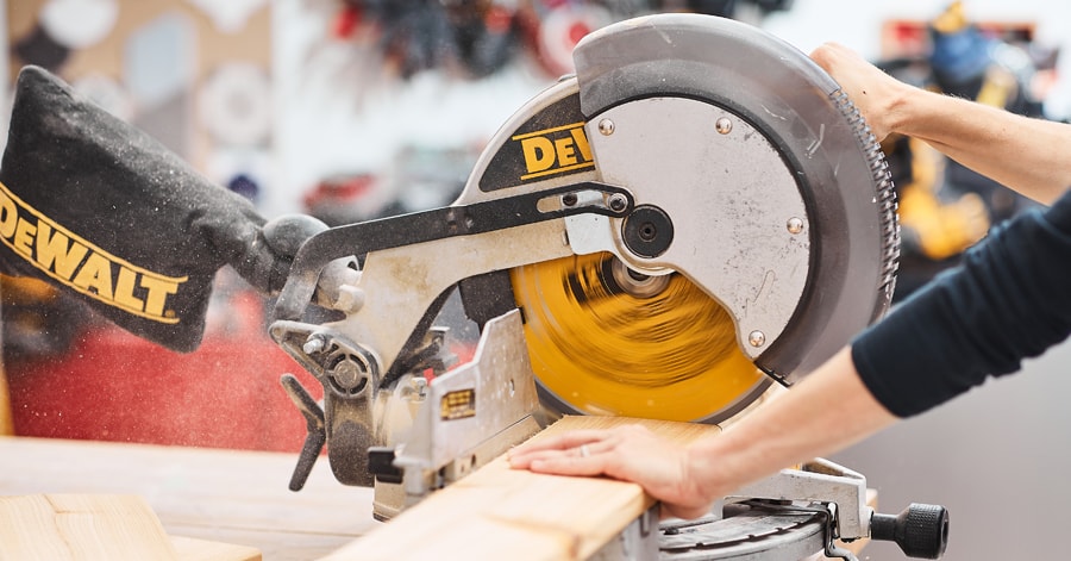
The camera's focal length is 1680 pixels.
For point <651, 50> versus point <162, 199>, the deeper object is point <162, 199>.
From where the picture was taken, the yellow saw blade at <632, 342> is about 1.6 m away.
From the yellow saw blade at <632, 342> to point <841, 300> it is 0.2 m.
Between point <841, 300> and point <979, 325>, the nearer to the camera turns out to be point <979, 325>.
